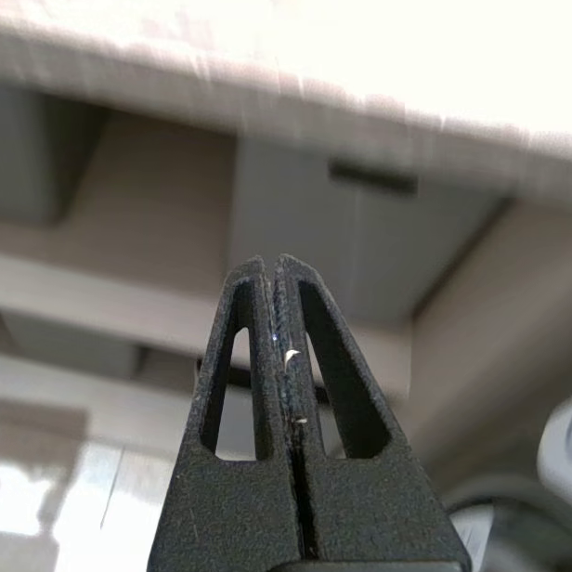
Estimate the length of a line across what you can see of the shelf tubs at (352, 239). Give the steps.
Real size ≈ 22.4 cm
Opposite edges: (232, 213), (451, 262)
Apparent size = √((451 - 232)² + (262 - 213)²) = 224 px
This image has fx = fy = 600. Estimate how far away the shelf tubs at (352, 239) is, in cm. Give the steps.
Depth = focal length × real size / apparent size = 600 × 22.4 / 224 = 60.0 cm
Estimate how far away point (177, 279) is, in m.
0.751
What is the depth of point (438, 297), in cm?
66.3
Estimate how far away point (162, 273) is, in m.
0.752
